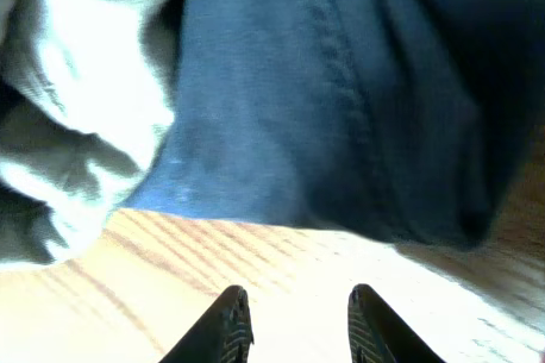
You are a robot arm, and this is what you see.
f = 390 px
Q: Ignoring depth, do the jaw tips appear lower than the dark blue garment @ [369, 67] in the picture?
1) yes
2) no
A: 1) yes
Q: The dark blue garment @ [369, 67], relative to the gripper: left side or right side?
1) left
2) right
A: 2) right
